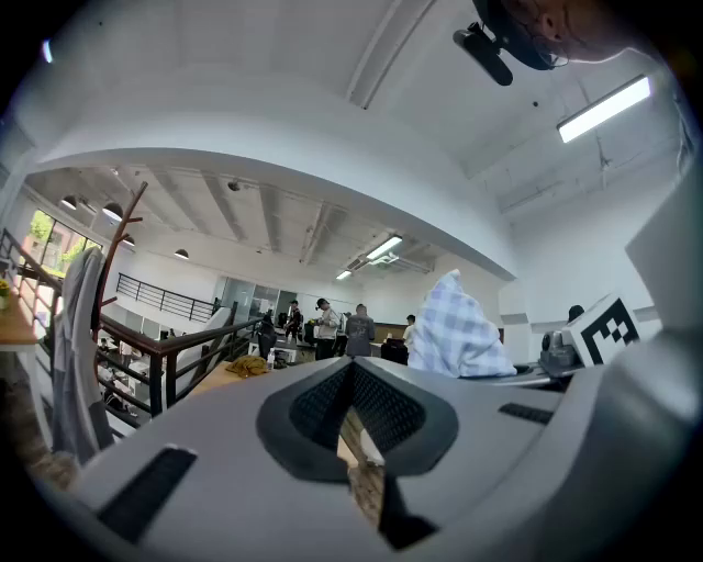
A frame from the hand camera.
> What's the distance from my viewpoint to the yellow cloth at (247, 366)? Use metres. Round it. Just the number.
1.1
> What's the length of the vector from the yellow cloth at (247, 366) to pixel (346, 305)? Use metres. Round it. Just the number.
6.0
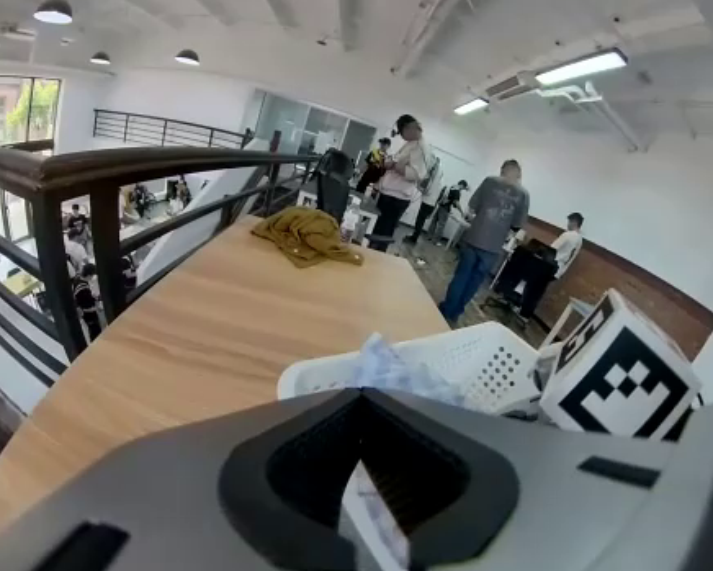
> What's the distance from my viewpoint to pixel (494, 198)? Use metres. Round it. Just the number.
1.9
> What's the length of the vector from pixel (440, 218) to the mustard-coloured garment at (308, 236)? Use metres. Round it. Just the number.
5.1
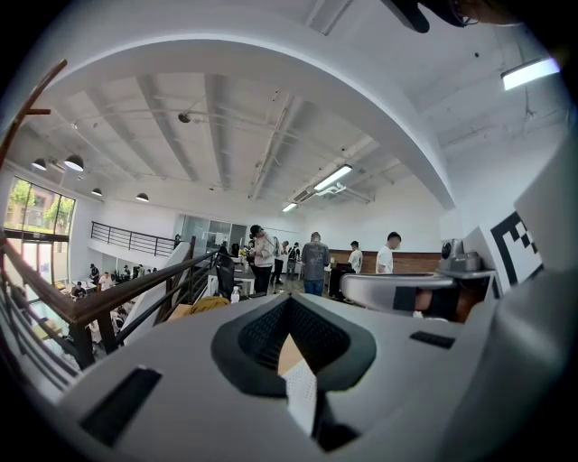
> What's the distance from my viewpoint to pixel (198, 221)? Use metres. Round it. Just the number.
5.5
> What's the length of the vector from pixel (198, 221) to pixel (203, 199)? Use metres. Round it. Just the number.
1.0
